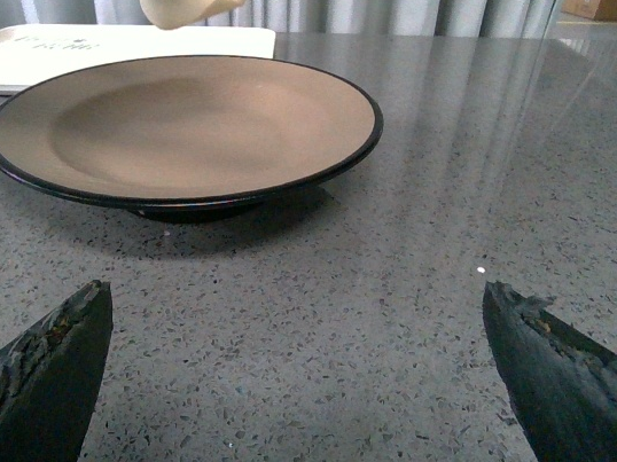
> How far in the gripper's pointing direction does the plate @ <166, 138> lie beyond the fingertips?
20.8cm more.
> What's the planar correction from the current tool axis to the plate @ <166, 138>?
Move the gripper 6.5cm to the left and 5.2cm down.
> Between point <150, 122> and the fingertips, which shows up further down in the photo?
The fingertips are further down in the photo.
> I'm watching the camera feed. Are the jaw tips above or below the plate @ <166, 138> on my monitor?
In the camera image, the jaw tips are below the plate @ <166, 138>.
